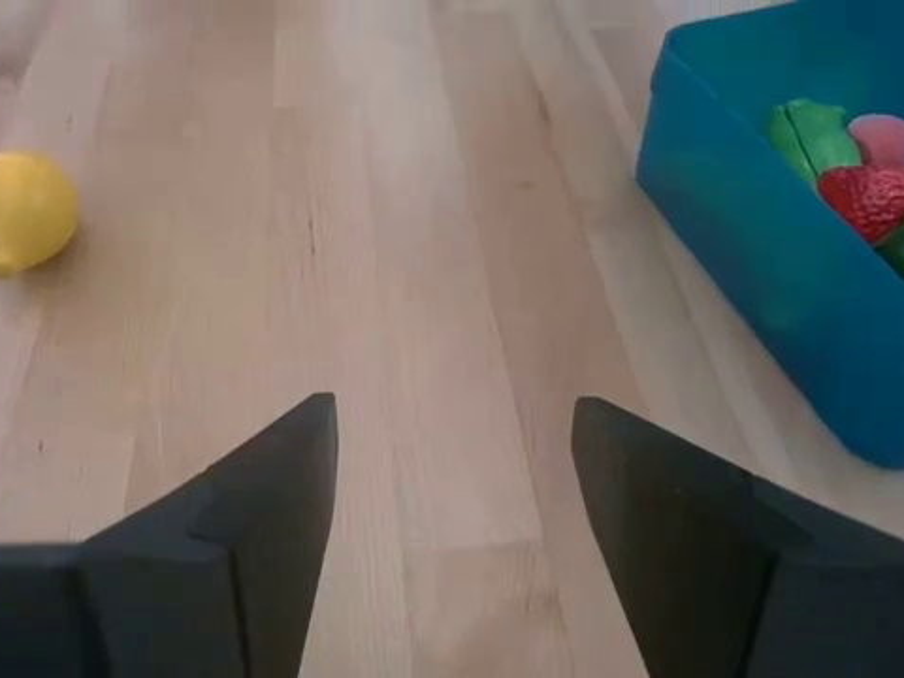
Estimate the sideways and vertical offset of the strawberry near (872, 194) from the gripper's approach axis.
169 mm to the right, 25 mm up
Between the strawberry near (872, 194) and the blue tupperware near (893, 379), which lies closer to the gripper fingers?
the blue tupperware
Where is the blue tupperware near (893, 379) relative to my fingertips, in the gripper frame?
149 mm to the right, 26 mm down, 81 mm forward
